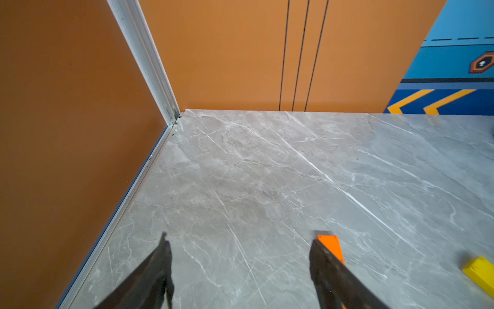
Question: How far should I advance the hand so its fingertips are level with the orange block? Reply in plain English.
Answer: Looks like 11.3cm.

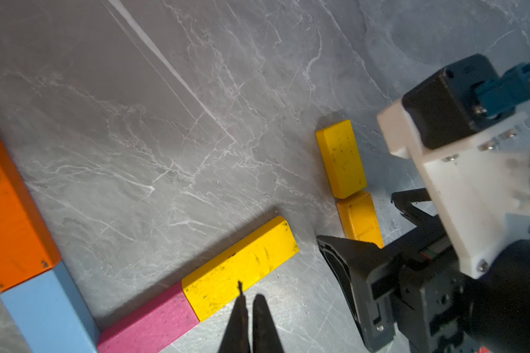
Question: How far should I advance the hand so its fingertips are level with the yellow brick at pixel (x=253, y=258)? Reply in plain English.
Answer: Looks like 8.0cm.

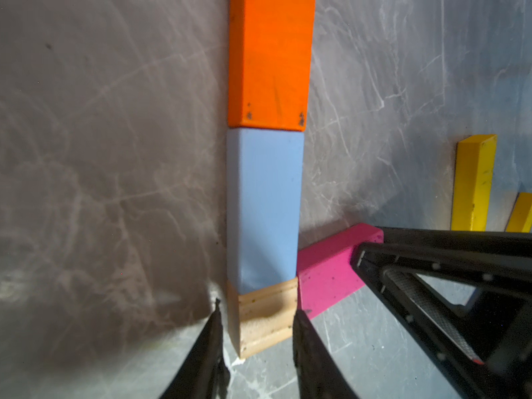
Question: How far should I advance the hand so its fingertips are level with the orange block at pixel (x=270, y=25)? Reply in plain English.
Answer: Looks like 2.9cm.

